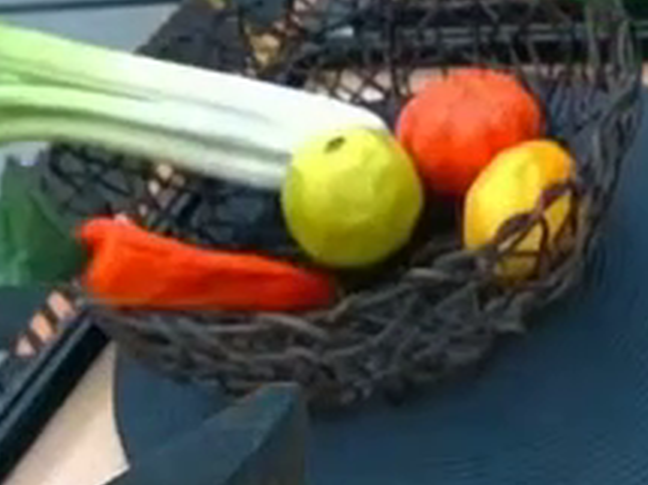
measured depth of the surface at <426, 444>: 17.5 inches
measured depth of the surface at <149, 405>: 20.7 inches
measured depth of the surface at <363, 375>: 16.2 inches
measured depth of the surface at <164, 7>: 127.4 inches
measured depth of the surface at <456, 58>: 23.6 inches
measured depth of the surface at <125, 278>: 17.6 inches
